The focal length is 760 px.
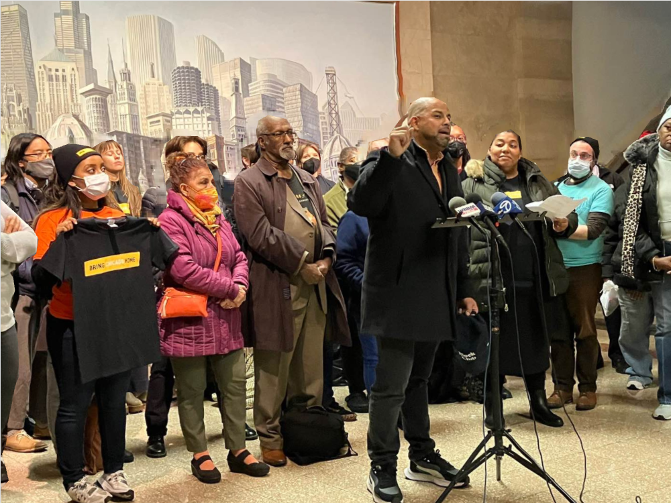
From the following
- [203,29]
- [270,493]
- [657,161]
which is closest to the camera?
[270,493]

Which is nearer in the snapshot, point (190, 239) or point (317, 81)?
point (190, 239)

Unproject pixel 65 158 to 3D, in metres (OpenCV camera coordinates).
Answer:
(-1.18, -0.41, 3.32)

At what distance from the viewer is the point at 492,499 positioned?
10.9 feet

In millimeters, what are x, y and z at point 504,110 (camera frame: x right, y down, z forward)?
(1967, -1632, 8828)

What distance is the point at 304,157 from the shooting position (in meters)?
5.95

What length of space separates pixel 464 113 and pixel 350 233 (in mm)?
4461

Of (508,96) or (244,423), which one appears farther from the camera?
(508,96)

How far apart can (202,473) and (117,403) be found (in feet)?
1.94

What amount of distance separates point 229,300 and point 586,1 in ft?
23.2

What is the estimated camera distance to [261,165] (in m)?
3.99

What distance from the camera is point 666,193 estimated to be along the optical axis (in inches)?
183

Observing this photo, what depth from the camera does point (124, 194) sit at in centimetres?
471

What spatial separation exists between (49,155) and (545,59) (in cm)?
630

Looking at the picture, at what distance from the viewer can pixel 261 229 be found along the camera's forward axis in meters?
3.86

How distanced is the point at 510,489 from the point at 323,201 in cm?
182

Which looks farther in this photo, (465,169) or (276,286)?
(465,169)

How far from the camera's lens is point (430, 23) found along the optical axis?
8.28m

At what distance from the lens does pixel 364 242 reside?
4609 mm

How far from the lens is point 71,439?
3.31 meters

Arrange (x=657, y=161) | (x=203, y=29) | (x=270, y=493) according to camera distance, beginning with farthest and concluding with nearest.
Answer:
(x=203, y=29)
(x=657, y=161)
(x=270, y=493)

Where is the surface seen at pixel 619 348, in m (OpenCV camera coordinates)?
(2.26, 0.77, 6.04)

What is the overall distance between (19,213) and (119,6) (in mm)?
3293
